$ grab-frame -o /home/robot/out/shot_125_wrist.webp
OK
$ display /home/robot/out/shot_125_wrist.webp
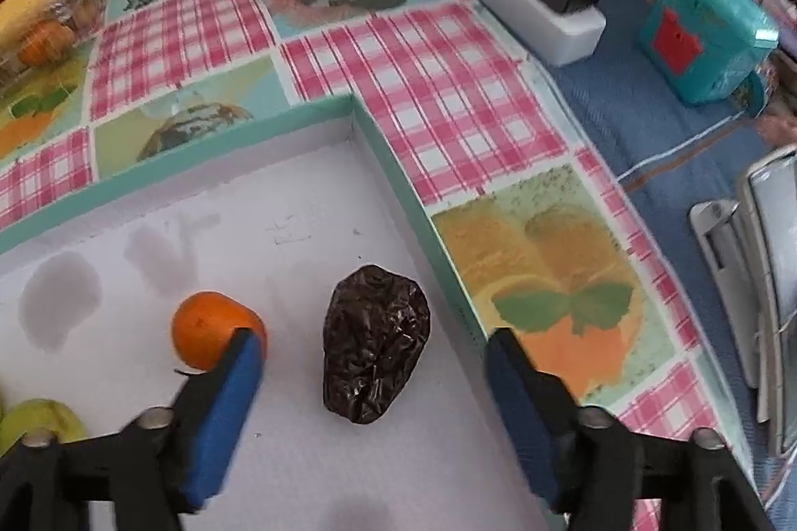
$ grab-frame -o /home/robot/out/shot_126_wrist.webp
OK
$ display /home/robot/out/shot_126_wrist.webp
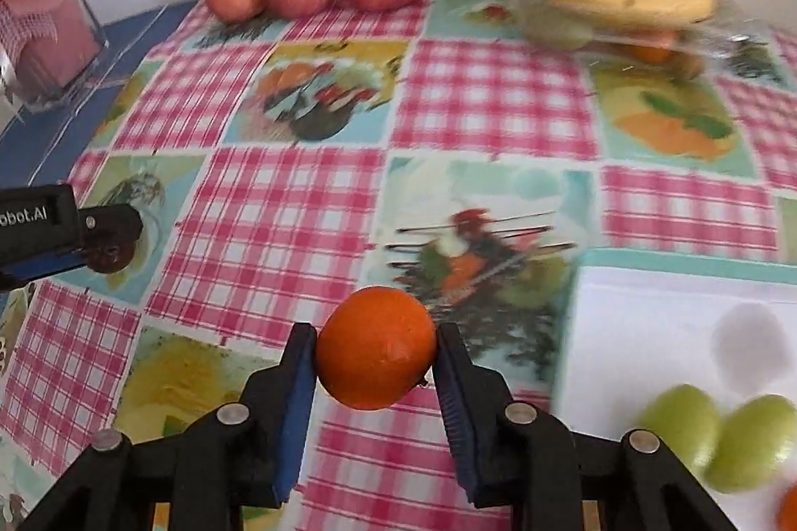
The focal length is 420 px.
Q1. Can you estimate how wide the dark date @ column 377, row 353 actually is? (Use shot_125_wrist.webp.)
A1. 3.6 cm

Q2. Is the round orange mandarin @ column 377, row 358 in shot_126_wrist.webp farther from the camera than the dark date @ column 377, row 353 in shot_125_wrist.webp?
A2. No

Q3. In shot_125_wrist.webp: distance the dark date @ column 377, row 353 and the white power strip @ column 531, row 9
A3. 22.2 cm

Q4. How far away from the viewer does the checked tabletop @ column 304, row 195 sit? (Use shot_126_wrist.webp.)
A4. 24.1 cm

